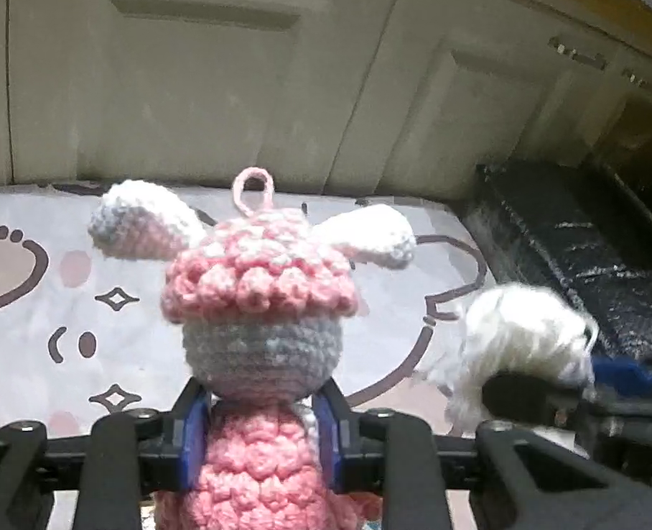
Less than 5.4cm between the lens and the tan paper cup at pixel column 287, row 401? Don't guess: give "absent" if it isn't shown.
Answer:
absent
For this image, determine the depth of point column 650, row 335. Report lengths in centimetres. Leave out the unit.
Answer:
50.7
Of the pink-and-white crocheted bunny doll at pixel column 261, row 309 and point column 50, row 377, which has the smaller depth? Don't guess: give "absent" if it isn't shown.
Answer:
pink-and-white crocheted bunny doll at pixel column 261, row 309
